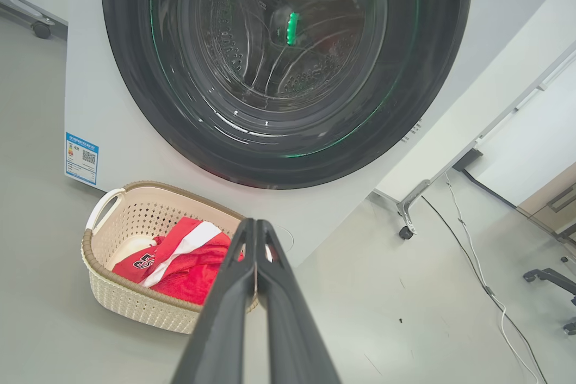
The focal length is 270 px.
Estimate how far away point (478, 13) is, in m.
0.330
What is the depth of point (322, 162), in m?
0.444
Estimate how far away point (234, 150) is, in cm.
45.7
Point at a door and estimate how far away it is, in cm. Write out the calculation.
Position in the image: (167, 117)
Opposite edges: (128, 91), (439, 91)
Size in pixels = 439 - 128 = 311 px
Real size ~ 46.6 cm
Distance from the camera = focal length * real size / size in pixels = 270 * 46.6 / 311 = 40.5 cm
